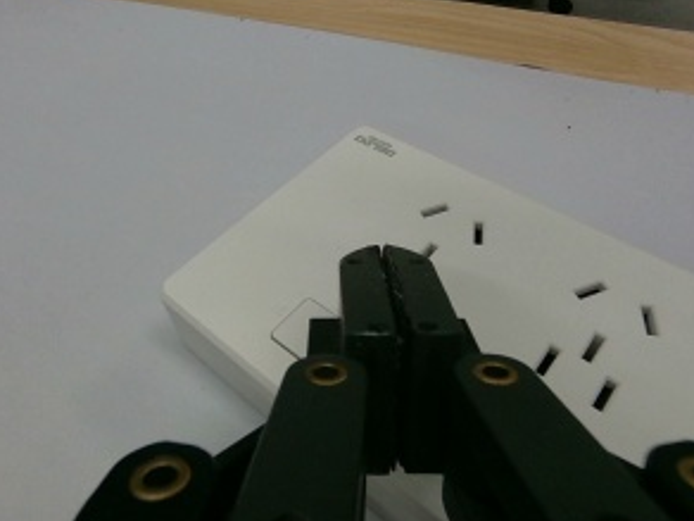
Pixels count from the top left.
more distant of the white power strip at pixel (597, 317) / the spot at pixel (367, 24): spot at pixel (367, 24)
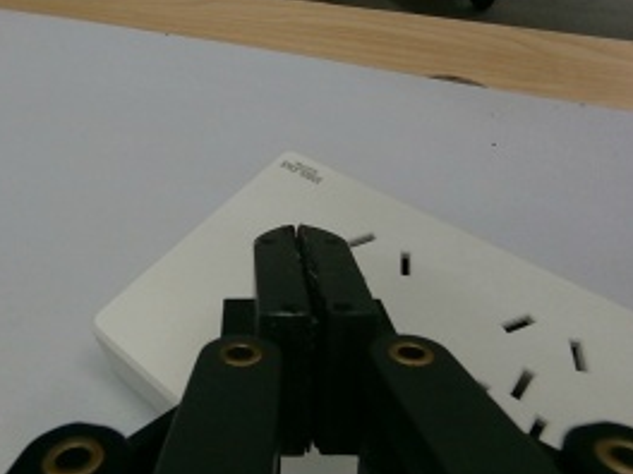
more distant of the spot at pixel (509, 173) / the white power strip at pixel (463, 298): spot at pixel (509, 173)
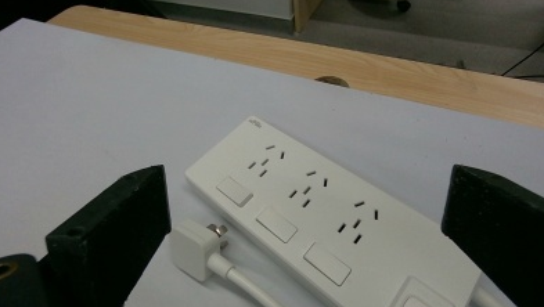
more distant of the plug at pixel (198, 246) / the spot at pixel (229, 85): spot at pixel (229, 85)
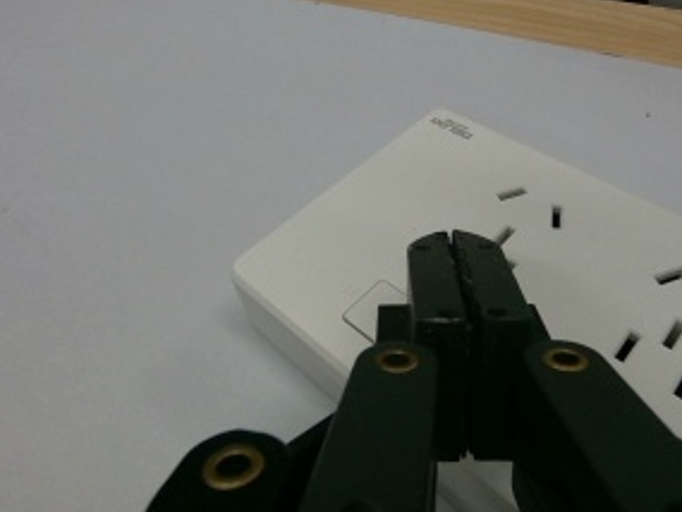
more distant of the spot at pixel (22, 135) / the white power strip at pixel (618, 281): spot at pixel (22, 135)
